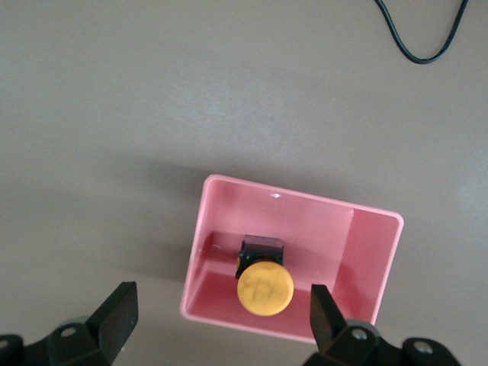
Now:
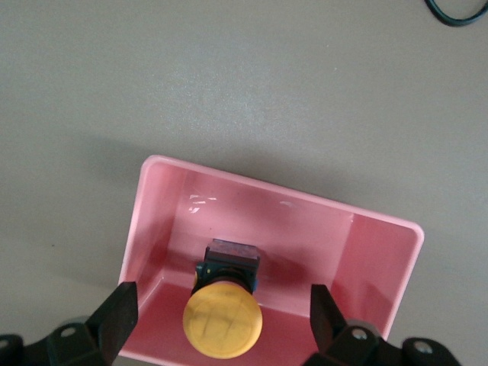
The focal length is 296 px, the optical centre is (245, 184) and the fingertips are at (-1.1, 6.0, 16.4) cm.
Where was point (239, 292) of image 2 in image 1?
[276, 267]
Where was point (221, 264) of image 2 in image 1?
[256, 251]
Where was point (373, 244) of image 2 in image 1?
[368, 231]
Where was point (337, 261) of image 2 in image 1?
[342, 247]
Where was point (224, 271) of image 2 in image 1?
[260, 256]
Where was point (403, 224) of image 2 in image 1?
[389, 214]
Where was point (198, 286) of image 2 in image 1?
[243, 267]
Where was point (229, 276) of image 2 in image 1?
[265, 258]
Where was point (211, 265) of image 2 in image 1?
[249, 253]
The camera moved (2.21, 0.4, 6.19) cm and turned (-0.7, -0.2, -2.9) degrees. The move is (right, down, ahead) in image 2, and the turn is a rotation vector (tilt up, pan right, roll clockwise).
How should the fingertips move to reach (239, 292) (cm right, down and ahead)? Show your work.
In image 1: (276, 267)
Lens distortion: small
With the camera's turn undone = (276, 267) rotated by (0.7, 0.2, 2.9) degrees = (273, 265)
Shift in x = 273 - 239 = 34 px
Pixels from centre = 273 - 245 = 28 px
Depth = (focal length · move right - pixels from centre · move ahead) / shift = (296 · 2.21 - 28 · 6.19) / 34 = (654.16 - 173.32) / 34 = 480.84 / 34 = 14.1 cm
Right of the camera = (x - centre x) · depth / focal length = (239 - 245) · 14.1 / 296 = -0.3 cm
Down from the camera = (y - centre y) · depth / focal length = (292 - 184) · 14.1 / 296 = 5.1 cm
Offset = (right, down, depth) - fingertips = (-0.3, 5.1, 14.1) - (-1.1, 6.0, 16.4) = (0.8, -0.9, -2.3) cm
Between the fingers? maybe
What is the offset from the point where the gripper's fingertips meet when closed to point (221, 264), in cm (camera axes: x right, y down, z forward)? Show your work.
In image 1: (256, 251)
Lens distortion: small
With the camera's turn undone = (256, 251) rotated by (0.7, 0.2, 2.9) degrees = (254, 248)
Shift in x = 254 - 221 = 33 px
Pixels from centre = 254 - 245 = 9 px
Depth = (focal length · move right - pixels from centre · move ahead) / shift = (296 · 2.21 - 9 · 6.19) / 33 = (654.16 - 55.71) / 33 = 598.45 / 33 = 18.1 cm
Right of the camera = (x - centre x) · depth / focal length = (221 - 245) · 18.1 / 296 = -1.5 cm
Down from the camera = (y - centre y) · depth / focal length = (264 - 184) · 18.1 / 296 = 4.9 cm
Offset = (right, down, depth) - fingertips = (-1.5, 4.9, 18.1) - (-1.1, 6.0, 16.4) = (-0.4, -1.1, 1.7) cm
Between the fingers? no
